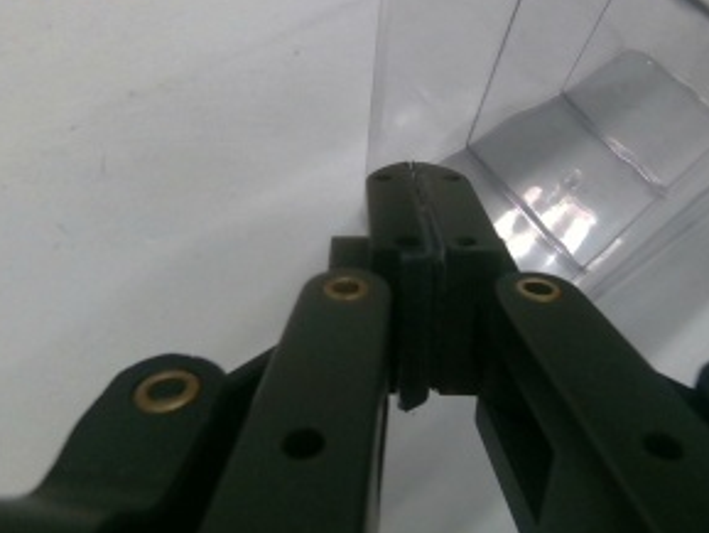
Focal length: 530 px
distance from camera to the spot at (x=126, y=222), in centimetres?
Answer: Around 14.9 cm.
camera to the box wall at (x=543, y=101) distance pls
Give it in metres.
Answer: Depth: 0.176 m.
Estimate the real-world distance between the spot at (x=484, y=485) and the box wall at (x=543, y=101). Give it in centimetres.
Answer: 12.4 cm
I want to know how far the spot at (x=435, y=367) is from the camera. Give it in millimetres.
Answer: Roughly 91 mm.
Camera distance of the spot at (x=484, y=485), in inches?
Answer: The depth is 4.8 in.
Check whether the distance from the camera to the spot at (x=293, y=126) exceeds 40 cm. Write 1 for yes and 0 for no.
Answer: 0
